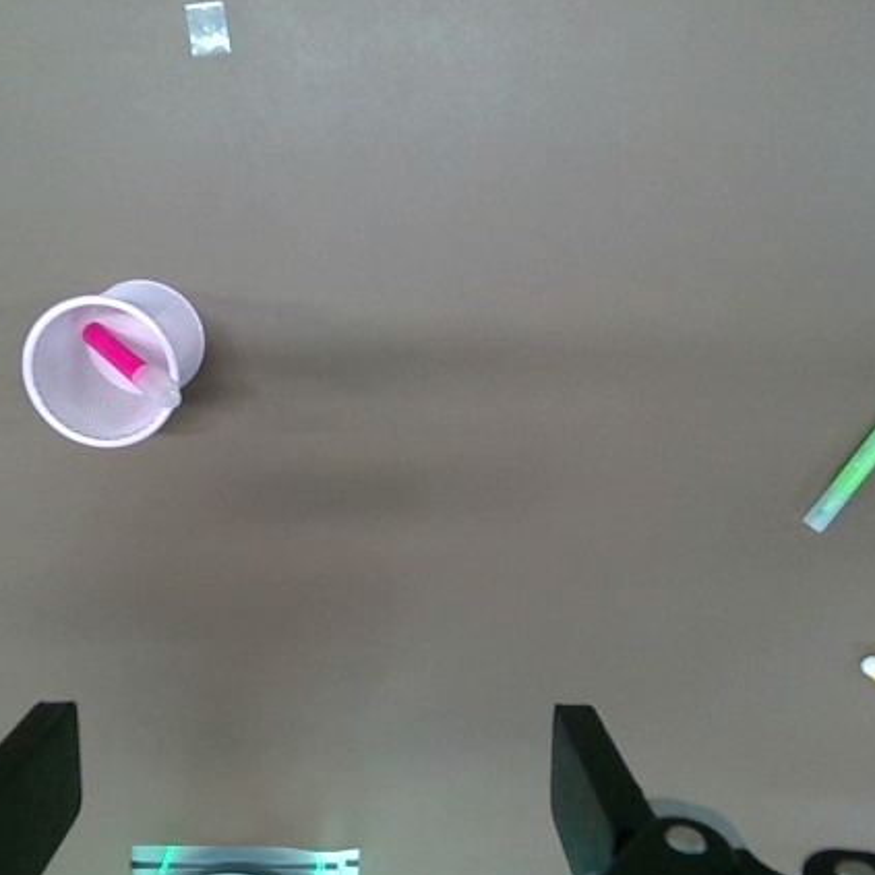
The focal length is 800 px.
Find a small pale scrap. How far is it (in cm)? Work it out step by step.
Position in the image: (209, 36)
Endpoints: (204, 2), (212, 55)
Span in pixels = √((212 − 204)² + (55 − 2)²) = 54 px
Real span ≈ 3.1 cm
Distance = focal length × real span ÷ span in pixels = 800 × 3.1 ÷ 54 = 45.9 cm
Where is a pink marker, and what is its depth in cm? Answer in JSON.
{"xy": [149, 381], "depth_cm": 45.9}
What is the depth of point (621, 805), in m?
0.114
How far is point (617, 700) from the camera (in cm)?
64.4
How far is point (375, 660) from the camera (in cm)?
63.3
